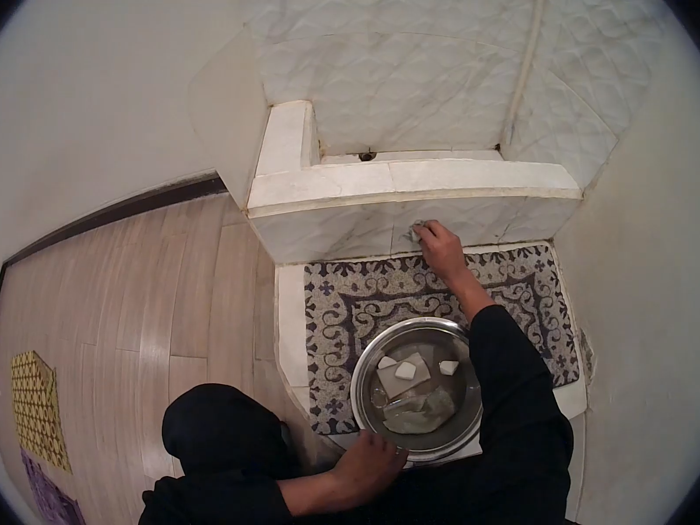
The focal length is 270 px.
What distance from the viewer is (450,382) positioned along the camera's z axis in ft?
1.629

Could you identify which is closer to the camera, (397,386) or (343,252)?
(397,386)

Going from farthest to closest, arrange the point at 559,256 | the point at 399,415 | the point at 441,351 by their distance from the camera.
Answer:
the point at 559,256
the point at 441,351
the point at 399,415

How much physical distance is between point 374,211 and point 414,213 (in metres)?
0.082

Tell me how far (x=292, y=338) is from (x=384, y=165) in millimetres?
415

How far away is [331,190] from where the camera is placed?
480mm

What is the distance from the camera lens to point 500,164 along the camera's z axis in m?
0.508

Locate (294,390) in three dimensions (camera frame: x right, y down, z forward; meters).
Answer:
(-0.119, 0.276, 0.525)

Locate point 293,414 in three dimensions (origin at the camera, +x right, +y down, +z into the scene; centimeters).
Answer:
(-13.7, 37.6, 58.1)

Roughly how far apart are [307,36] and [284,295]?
2.118 feet

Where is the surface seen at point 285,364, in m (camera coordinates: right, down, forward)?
(-0.141, 0.225, 0.552)

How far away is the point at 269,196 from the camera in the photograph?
489 millimetres

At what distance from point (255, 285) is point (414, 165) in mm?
535

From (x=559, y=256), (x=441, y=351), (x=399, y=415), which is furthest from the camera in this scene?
(x=559, y=256)

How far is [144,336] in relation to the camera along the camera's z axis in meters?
0.666

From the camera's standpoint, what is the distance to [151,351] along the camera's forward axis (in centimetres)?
64.3

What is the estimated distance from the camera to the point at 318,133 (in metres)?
0.779

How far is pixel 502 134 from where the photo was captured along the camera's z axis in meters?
0.756

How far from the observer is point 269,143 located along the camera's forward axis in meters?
0.572

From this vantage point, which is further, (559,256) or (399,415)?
(559,256)

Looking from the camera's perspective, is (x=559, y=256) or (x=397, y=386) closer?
(x=397, y=386)

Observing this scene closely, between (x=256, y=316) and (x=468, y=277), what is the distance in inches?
21.70

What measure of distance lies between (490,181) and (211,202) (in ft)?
3.013
